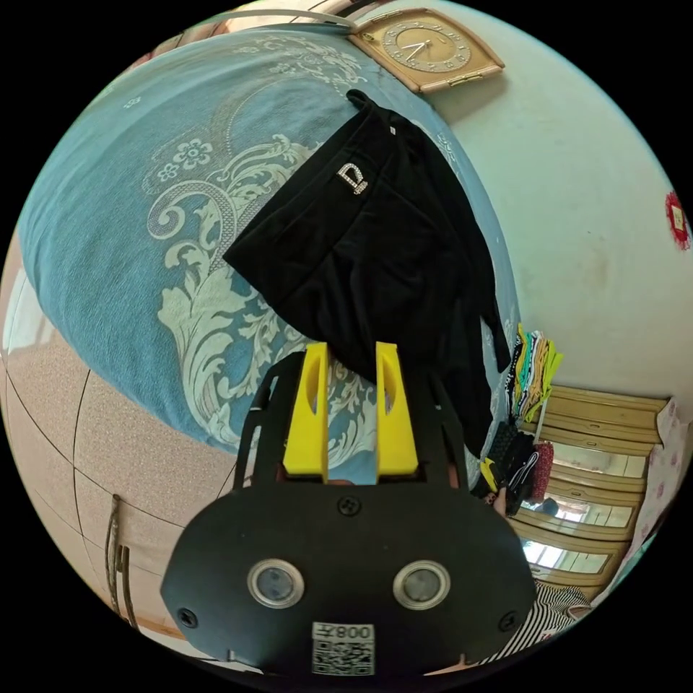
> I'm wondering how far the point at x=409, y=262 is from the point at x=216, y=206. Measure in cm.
29.9
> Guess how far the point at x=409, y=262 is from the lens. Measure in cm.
32.3
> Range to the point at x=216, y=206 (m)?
0.157
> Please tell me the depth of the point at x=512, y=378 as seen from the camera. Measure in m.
1.052
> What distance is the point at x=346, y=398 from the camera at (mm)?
286
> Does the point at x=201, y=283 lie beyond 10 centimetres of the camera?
yep
